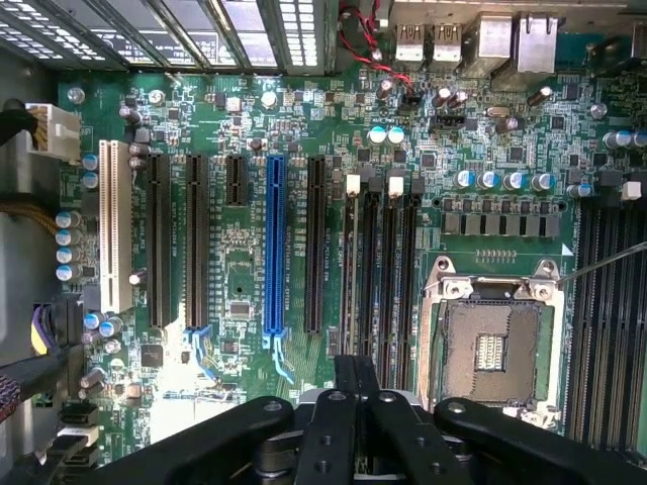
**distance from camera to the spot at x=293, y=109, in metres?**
Approximately 0.206 metres.

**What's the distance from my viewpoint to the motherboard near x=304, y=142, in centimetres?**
Approximately 20.7 centimetres.

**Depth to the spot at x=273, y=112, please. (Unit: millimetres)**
Approximately 206 millimetres.

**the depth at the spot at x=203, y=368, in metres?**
Approximately 0.200 metres.

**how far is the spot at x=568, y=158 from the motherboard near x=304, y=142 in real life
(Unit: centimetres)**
Approximately 13.8 centimetres.

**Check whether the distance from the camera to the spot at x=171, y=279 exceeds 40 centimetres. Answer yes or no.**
No.

